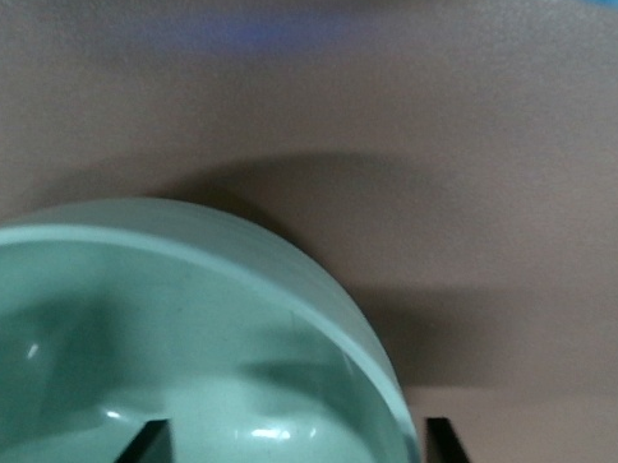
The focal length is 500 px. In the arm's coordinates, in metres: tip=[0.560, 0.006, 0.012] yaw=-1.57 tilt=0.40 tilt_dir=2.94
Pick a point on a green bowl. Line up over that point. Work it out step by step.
Green bowl: at (81, 322)
Spot straight below the gripper: (303, 407)
Gap right in the image: about -0.072 m
Gap up in the image: about 0.034 m
Image right, in the arm's axes = (cos(yaw), sin(yaw)) = (cos(-1.57), sin(-1.57)) = (0.001, -1.000)
Image up, in the arm's axes = (-sin(yaw), cos(yaw)) = (1.000, 0.001)
Move = gap right * image right + gap up * image up = -0.072 * (0.001, -1.000) + 0.034 * (1.000, 0.001) = (0.034, 0.072) m
Goal = tip + move = (0.560, 0.006) + (0.034, 0.072) = (0.594, 0.078) m
Distance to move = sqrt(0.034^2 + 0.072^2) = 0.080 m
Lined up already (within 0.02 m)? 0.080 >= 0.02, so no
